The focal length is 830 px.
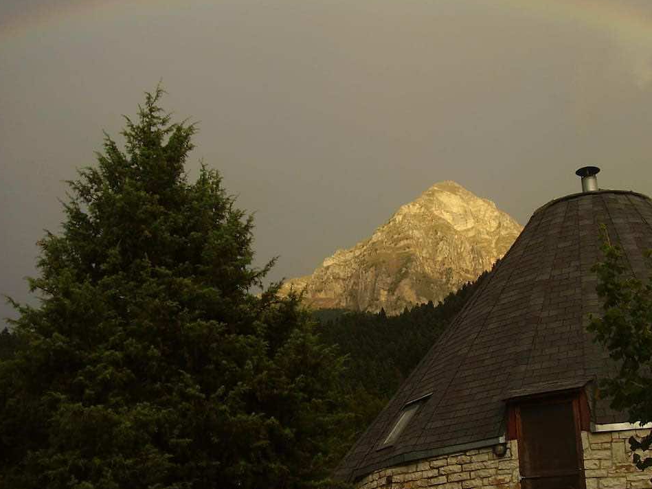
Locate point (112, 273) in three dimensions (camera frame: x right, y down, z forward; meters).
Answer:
(-3.09, 0.42, 12.25)

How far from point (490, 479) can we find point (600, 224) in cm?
733

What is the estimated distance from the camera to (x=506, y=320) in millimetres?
16630

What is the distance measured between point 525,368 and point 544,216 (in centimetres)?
649

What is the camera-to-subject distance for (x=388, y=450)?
15.5 metres

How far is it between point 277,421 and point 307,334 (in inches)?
55.4

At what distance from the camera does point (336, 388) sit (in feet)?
41.9

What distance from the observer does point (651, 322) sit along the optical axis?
1045 centimetres

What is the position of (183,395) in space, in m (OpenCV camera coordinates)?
(-1.91, 2.03, 11.22)

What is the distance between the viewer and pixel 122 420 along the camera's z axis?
400 inches

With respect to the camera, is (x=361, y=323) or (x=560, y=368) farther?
(x=361, y=323)

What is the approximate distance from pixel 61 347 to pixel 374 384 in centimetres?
3289

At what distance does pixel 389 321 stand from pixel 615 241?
44.6 meters

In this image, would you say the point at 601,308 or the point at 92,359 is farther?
the point at 601,308

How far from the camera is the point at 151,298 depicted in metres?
11.4

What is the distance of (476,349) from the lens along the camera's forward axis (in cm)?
1642

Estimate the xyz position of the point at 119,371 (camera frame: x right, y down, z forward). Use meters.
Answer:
(-2.71, 1.68, 11.05)

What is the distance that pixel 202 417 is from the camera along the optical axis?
10960mm

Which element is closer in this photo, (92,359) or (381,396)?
(92,359)

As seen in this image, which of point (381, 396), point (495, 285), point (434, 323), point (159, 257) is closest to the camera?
point (159, 257)

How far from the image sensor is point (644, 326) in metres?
10.3

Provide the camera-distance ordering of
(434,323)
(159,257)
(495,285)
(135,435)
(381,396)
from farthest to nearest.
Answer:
(434,323)
(381,396)
(495,285)
(159,257)
(135,435)

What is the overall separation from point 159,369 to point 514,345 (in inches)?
280
